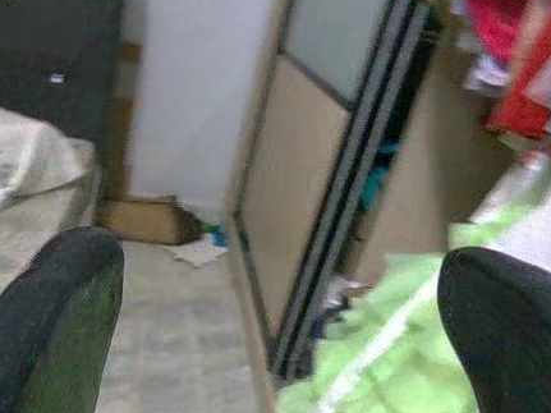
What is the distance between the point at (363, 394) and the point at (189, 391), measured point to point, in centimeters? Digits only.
51
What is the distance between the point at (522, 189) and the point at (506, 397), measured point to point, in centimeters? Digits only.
69
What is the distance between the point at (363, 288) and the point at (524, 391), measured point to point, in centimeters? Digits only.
109
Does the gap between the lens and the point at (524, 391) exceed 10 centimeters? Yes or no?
no
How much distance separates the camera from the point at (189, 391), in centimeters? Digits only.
115
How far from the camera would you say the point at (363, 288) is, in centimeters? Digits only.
114
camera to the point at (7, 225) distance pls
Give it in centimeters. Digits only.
87
